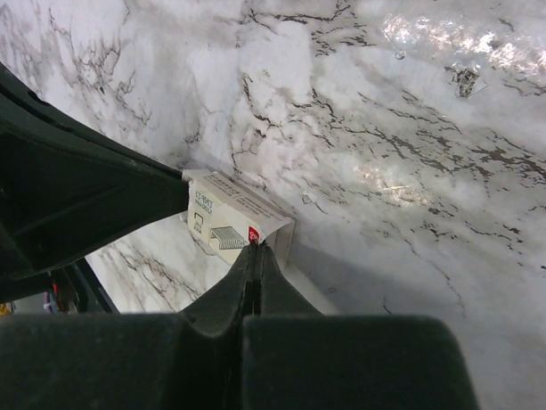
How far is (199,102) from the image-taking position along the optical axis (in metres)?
0.185

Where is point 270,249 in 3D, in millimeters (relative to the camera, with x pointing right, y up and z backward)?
(-1, -18, -142)

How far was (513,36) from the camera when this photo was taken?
0.291 ft

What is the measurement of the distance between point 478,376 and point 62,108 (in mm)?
383

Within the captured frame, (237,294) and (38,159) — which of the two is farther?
(38,159)

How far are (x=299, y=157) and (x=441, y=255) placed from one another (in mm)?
65

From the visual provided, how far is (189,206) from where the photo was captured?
6.98 inches

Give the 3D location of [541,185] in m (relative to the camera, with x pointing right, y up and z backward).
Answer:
(0.069, 0.005, -0.090)

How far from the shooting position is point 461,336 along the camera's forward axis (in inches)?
4.32

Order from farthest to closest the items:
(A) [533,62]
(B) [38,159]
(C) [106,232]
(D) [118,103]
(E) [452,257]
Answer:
(D) [118,103] > (C) [106,232] > (B) [38,159] > (E) [452,257] > (A) [533,62]

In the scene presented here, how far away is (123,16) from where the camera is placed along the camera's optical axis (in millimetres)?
226

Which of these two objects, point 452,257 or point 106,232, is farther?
point 106,232

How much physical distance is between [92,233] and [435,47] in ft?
0.517

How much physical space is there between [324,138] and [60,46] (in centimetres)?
30.3

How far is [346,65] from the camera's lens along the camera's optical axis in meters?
0.123

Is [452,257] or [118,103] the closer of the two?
[452,257]

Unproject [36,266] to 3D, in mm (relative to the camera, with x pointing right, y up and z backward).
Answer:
(-103, -27, -150)

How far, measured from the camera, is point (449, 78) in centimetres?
10.0

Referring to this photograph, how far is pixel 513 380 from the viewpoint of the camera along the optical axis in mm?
101

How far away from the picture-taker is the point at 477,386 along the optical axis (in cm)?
10.9

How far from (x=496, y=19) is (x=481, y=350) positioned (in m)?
0.095

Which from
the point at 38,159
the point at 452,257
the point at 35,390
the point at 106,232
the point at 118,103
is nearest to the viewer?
the point at 35,390

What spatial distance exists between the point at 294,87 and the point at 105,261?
27.0 centimetres
